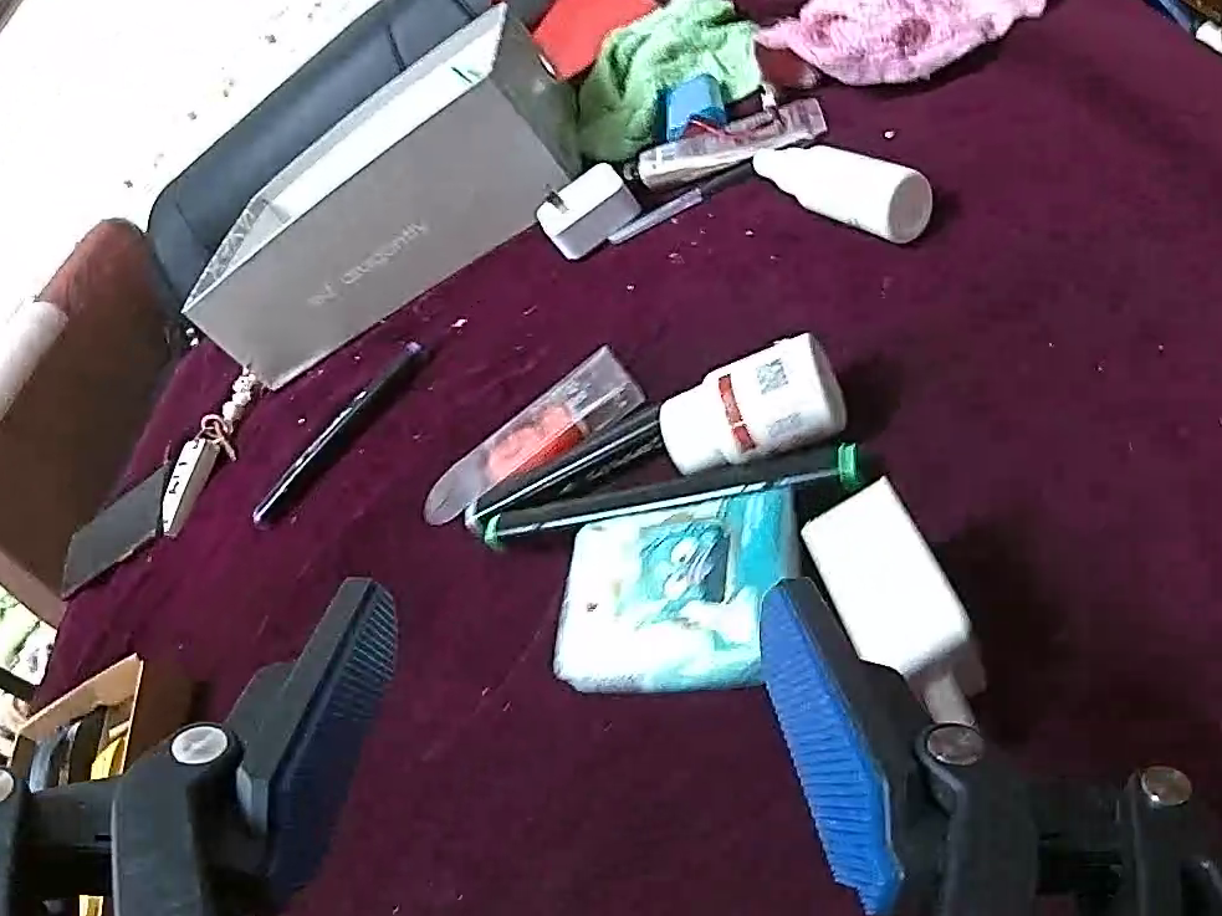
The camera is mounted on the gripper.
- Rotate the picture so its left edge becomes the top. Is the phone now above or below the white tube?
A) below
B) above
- B
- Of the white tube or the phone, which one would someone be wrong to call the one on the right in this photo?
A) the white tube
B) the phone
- B
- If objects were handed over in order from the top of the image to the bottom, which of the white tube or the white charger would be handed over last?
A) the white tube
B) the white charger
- B
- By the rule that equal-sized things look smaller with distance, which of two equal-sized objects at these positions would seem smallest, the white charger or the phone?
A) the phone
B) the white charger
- A
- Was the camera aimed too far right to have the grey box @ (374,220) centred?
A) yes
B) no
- A
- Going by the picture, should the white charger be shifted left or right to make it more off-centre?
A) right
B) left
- A
